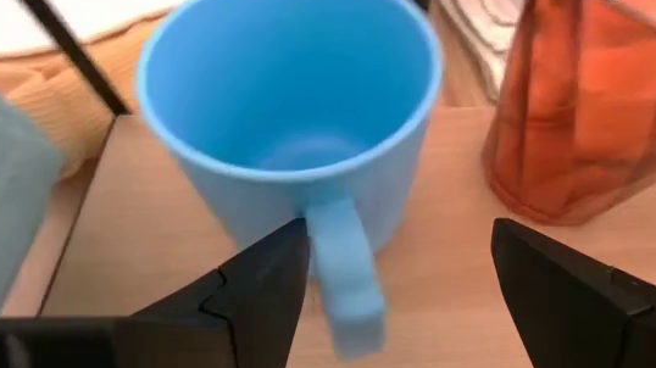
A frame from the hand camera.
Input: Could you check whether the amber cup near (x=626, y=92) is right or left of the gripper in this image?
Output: Right
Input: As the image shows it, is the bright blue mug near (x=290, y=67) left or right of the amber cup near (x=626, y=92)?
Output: Left
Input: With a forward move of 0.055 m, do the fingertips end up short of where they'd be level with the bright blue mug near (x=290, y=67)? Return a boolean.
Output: True
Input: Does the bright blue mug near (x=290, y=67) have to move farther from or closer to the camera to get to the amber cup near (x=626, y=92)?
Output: Closer
